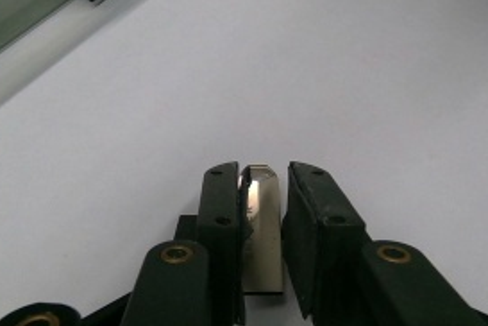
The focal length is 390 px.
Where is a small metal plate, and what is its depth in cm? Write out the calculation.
Position in the image: (261, 249)
Opposite edges: (262, 165), (262, 292)
Apparent span = 292 - 165 = 127 px
True span ≈ 3.3 cm
Distance = focal length * true span / apparent span = 390 * 3.3 / 127 = 10.1 cm
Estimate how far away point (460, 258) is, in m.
0.11
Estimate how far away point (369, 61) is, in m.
0.14
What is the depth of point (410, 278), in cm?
6.5
